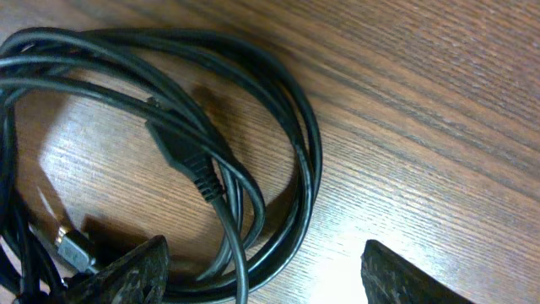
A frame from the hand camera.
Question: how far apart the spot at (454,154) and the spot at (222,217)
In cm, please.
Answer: 11.5 cm

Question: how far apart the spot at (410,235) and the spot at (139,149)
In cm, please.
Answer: 14.9 cm

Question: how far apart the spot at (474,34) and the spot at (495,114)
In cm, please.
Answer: 3.9 cm

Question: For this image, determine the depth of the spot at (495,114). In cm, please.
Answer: 12.7 cm

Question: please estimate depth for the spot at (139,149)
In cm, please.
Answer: 13.9 cm

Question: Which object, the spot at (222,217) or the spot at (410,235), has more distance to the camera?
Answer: The spot at (410,235)

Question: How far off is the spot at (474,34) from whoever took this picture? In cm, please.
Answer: 11.9 cm

